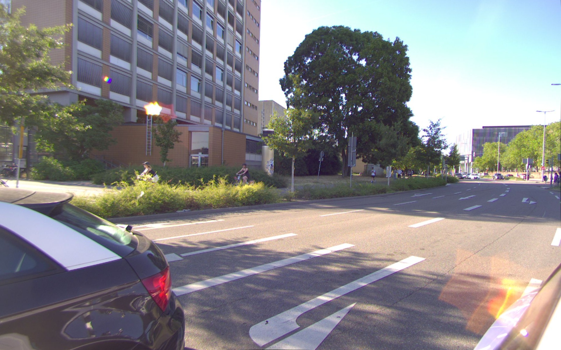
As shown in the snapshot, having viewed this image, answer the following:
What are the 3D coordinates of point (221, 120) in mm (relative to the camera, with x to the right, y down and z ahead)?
(-9820, -8662, 51262)

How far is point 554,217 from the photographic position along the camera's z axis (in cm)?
992

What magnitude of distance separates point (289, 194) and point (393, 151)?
1200 cm

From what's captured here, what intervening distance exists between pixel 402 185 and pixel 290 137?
1356cm

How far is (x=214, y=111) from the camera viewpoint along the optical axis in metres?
48.9

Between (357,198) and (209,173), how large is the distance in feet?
31.4

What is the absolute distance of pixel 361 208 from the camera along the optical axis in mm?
12062

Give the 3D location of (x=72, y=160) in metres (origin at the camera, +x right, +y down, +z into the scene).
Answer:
(-17.17, -0.87, 24.37)

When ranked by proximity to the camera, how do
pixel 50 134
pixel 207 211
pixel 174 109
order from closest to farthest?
pixel 207 211 < pixel 50 134 < pixel 174 109

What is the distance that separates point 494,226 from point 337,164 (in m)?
38.8

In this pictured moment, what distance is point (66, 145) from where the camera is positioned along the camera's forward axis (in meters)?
24.3

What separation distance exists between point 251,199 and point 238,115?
1863 inches

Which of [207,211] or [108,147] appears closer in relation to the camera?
[207,211]

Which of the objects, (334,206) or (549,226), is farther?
(334,206)

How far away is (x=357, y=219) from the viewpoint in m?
9.29

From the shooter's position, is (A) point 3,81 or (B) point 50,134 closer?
(A) point 3,81

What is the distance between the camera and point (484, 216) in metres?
10.1

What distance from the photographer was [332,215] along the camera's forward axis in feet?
33.0

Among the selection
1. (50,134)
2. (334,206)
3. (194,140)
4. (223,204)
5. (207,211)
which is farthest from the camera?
(194,140)

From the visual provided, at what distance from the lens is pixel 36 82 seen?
803cm

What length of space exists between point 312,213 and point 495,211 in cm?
745

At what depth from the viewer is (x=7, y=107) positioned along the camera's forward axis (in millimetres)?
7094

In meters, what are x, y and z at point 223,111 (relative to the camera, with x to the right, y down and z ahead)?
(-9.57, -10.30, 51.70)
